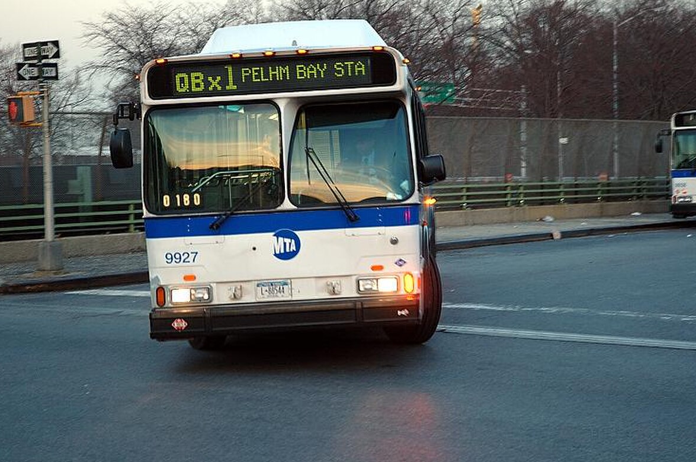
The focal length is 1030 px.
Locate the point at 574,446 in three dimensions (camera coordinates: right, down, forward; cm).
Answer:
(132, 125, 599)

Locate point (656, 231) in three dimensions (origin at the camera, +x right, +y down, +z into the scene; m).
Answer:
(8.22, 0.02, 27.46)

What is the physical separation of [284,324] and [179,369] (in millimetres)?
1135

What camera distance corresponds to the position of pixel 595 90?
153 feet

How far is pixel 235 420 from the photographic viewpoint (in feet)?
22.5

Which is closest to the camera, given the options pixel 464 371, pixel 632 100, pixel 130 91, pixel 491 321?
pixel 464 371

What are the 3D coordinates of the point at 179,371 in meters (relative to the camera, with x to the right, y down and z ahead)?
(-1.43, 1.19, 8.74)

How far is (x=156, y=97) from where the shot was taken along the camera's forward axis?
8430mm

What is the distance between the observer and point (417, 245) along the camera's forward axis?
849 centimetres

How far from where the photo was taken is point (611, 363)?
8.60 metres

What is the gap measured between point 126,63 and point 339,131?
26.0 m

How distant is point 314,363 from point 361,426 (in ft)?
7.63

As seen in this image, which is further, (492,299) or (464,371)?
(492,299)

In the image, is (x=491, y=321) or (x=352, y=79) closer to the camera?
(x=352, y=79)

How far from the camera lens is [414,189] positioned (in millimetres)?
8472

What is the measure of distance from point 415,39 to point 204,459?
100ft

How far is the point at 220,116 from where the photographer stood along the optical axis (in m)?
8.45

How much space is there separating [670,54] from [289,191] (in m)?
44.2

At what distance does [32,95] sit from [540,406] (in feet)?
37.6

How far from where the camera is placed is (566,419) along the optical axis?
6.67 m

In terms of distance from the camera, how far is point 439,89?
35.5m

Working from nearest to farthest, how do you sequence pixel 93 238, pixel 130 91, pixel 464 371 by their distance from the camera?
pixel 464 371, pixel 93 238, pixel 130 91

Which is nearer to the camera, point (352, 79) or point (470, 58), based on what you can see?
point (352, 79)
